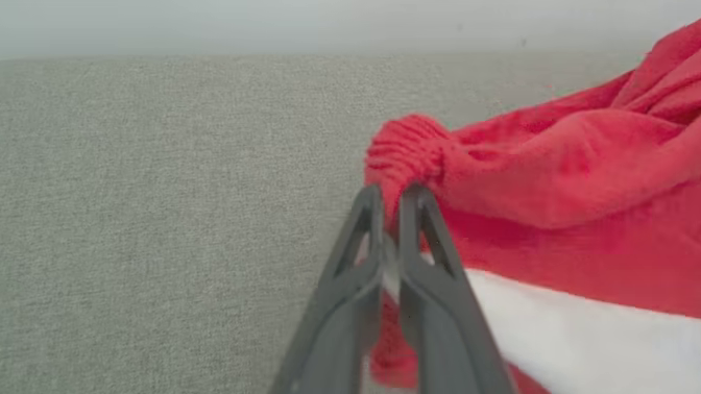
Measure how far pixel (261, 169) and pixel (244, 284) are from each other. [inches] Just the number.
3
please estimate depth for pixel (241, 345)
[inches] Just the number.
9
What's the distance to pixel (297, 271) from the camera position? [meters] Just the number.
0.25
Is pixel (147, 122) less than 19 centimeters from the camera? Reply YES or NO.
NO
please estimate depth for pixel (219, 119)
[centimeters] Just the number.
31
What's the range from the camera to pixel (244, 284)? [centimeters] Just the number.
24
